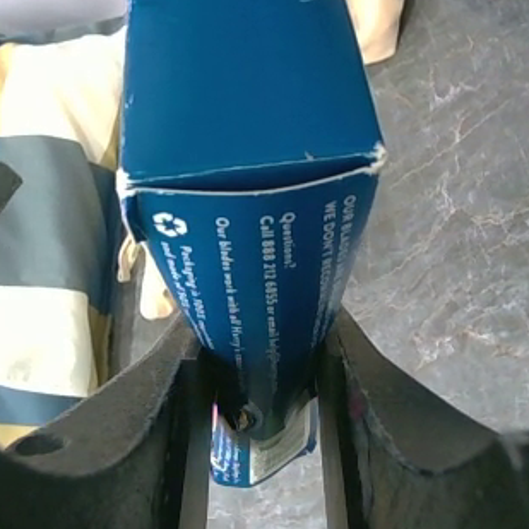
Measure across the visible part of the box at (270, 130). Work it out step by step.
True size ≈ 3.1 cm
Edge pixels: (123, 123), (378, 136)
Size in pixels = √((378 - 123)² + (136 - 123)²) = 255 px
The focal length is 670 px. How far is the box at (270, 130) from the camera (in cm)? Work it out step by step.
Depth = focal length · true size / size in pixels = 670 · 3.1 / 255 = 8.1 cm
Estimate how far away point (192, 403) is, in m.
0.10
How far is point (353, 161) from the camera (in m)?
0.08
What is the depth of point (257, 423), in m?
0.13
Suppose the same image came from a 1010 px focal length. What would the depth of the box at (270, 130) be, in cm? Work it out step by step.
Depth = focal length · true size / size in pixels = 1010 · 3.1 / 255 = 12.3 cm
